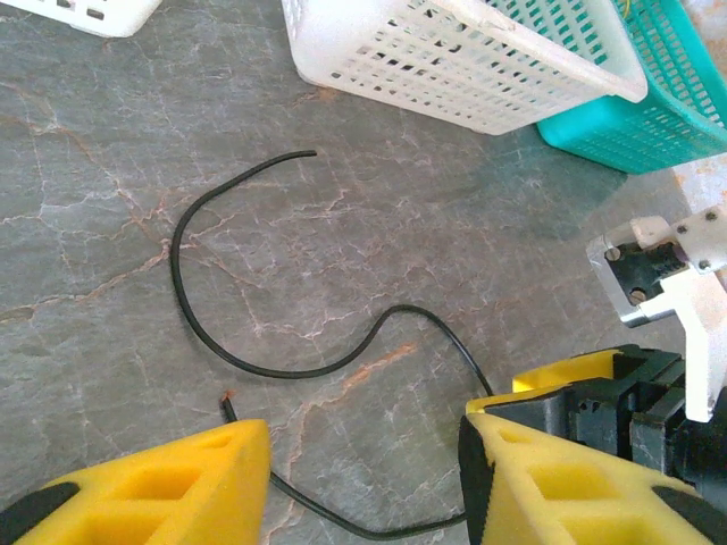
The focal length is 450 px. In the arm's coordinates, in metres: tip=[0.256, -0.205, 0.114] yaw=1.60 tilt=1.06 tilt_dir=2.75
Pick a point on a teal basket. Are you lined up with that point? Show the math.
Teal basket: pixel (675, 127)
Spot straight below the gripper: (209, 466)
Offset right in the image ≈ 0.331 m
Offset up in the image ≈ 0.273 m
Image right, in the arm's axes = (cos(yaw), sin(yaw)) = (cos(1.60), sin(1.60)) = (-0.029, 1.000)
Image up, in the arm's axes = (-sin(yaw), cos(yaw)) = (-1.000, -0.029)
Move = offset right · image right + offset up · image up = 0.331 · (-0.029, 1.000) + 0.273 · (-1.000, -0.029) = (-0.283, 0.323) m
Target = tip + move = (0.256, -0.205) + (-0.283, 0.323) = (-0.027, 0.118) m
Length of the move = √((-0.283)² + 0.323²) = 0.429 m
Lined up (within 0.02 m)? 0.429 ≥ 0.02, so no
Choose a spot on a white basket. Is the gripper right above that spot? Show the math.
White basket: pixel (475, 65)
Spot straight below the gripper: (209, 466)
Offset right in the image ≈ 0.097 m
Offset up in the image ≈ 0.210 m
Image right, in the arm's axes = (cos(yaw), sin(yaw)) = (cos(1.60), sin(1.60)) = (-0.029, 1.000)
Image up, in the arm's axes = (-sin(yaw), cos(yaw)) = (-1.000, -0.029)
Move = offset right · image right + offset up · image up = 0.097 · (-0.029, 1.000) + 0.210 · (-1.000, -0.029) = (-0.213, 0.091) m
Target = tip + move = (0.256, -0.205) + (-0.213, 0.091) = (0.043, -0.114) m
Length of the move = √((-0.213)² + 0.091²) = 0.232 m
Lined up (within 0.02 m)? 0.232 ≥ 0.02, so no
